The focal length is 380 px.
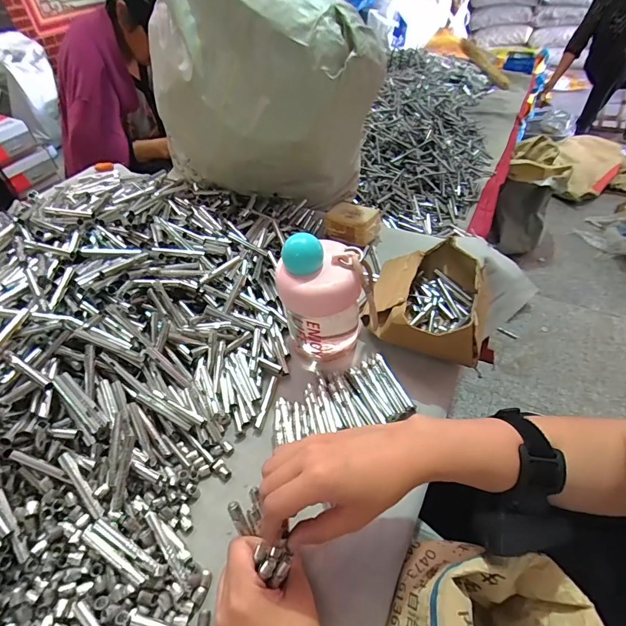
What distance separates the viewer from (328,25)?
448mm

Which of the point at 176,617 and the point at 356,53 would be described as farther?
the point at 356,53

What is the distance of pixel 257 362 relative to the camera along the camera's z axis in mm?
445

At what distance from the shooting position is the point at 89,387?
394 mm

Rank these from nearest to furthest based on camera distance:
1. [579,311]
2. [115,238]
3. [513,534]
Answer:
[513,534], [115,238], [579,311]

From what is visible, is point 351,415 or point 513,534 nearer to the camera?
point 513,534

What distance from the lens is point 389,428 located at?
293 mm

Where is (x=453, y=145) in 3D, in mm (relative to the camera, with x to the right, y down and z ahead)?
(458, -545, 1232)

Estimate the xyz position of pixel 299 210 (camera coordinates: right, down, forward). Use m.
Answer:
(-0.024, -0.189, 0.701)

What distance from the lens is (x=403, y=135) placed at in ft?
3.50

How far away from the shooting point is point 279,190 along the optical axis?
0.68 metres

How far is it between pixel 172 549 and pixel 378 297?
34.6 cm

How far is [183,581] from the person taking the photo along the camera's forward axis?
0.32 m

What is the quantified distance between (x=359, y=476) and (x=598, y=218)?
217.8 centimetres

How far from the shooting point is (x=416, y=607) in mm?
294

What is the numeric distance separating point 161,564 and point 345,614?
6.15 inches

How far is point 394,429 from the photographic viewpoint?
0.952ft

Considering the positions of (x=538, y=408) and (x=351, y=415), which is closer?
(x=351, y=415)

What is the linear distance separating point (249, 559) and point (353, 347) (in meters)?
0.26

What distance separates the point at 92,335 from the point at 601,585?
0.52 metres

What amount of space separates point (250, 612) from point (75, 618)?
0.472ft

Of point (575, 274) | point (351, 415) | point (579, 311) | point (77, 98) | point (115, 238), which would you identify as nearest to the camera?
point (351, 415)

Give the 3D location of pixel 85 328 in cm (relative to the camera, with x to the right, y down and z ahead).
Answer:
(-23.7, 1.7, 39.8)
